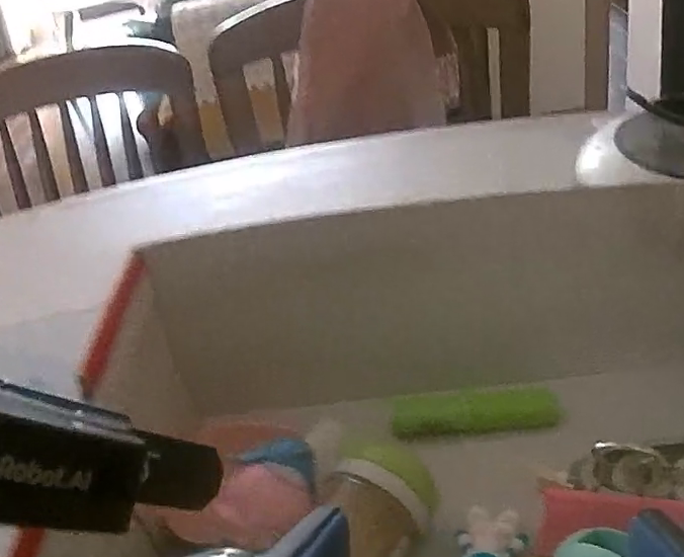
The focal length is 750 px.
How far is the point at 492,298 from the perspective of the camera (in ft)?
1.103

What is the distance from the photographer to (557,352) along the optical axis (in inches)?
13.77

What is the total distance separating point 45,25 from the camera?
4.478m

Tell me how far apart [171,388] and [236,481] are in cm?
10.6

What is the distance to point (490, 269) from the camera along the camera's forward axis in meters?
0.329

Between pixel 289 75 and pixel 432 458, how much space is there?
0.833m

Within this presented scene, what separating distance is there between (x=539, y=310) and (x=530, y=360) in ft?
0.094

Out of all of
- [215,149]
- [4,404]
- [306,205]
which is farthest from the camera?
[215,149]

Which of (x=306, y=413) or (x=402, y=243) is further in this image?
(x=306, y=413)

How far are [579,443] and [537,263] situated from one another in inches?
3.30

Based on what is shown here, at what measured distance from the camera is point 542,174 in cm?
53.5

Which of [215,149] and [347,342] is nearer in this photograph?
[347,342]

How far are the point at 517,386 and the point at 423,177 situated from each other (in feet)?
0.784

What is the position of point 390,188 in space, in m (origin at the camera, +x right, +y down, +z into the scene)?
(0.034, -0.066, 0.552)

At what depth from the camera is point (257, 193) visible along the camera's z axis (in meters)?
0.581

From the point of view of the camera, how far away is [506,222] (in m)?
0.316

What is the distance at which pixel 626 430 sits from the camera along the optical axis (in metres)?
0.322

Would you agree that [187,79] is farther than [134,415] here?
Yes

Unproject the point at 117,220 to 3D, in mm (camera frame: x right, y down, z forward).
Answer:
(-182, -49, 593)

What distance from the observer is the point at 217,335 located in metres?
0.353

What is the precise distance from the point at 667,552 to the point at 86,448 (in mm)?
96

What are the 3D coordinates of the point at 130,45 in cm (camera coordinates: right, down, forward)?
(-29.5, -31.4, 96.6)

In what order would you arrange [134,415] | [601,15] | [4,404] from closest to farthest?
[4,404], [134,415], [601,15]
